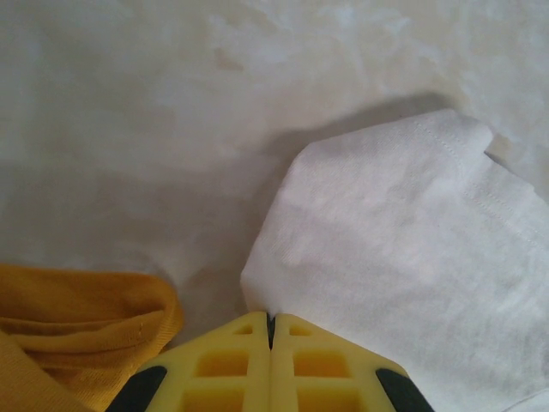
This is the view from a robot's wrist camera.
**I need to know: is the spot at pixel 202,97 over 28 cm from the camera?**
No.

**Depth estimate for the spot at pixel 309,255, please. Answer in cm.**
13.0 cm.

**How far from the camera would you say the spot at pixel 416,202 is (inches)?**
5.7 in.

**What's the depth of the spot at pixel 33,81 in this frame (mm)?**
107 mm.

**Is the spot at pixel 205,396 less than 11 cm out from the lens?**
Yes.

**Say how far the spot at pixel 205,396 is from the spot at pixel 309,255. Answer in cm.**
7.7 cm.

